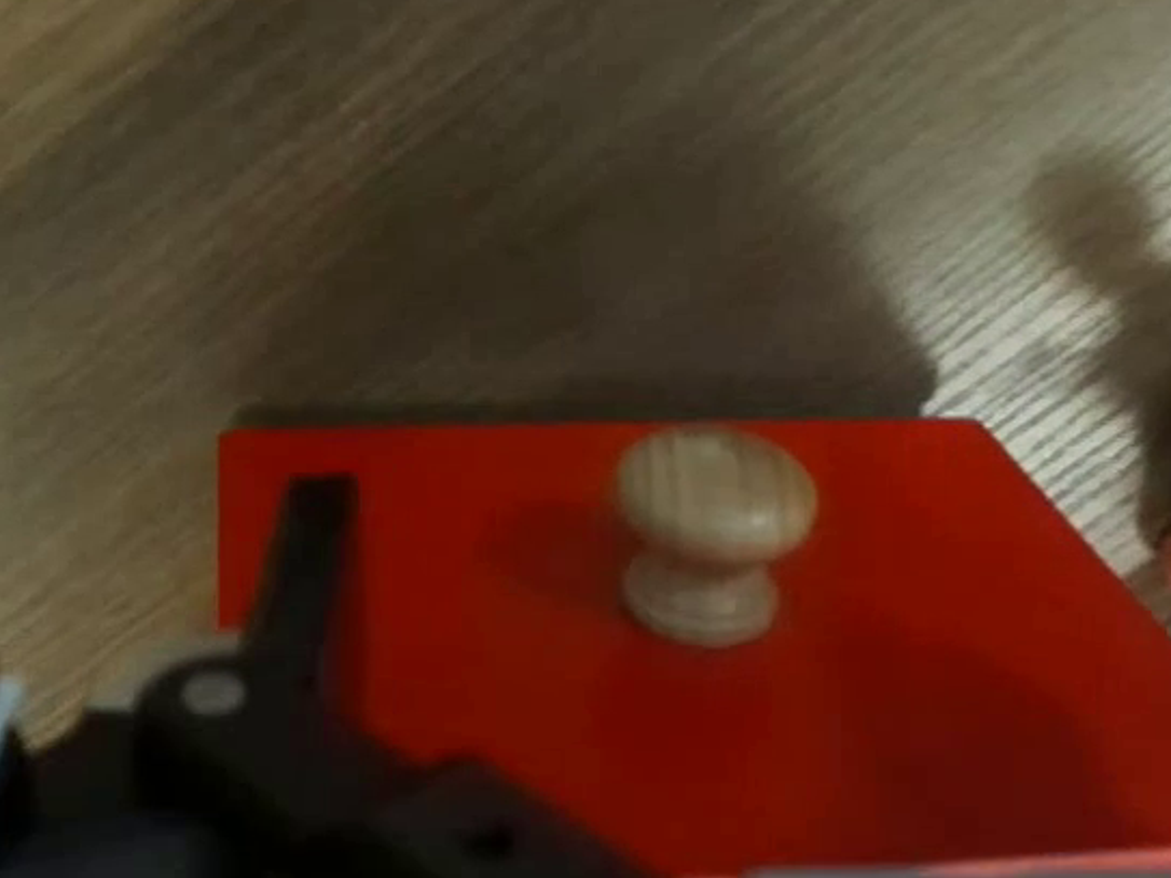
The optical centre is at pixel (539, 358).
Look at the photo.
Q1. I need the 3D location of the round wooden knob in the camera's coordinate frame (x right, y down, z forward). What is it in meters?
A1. [0.020, 0.016, 0.180]

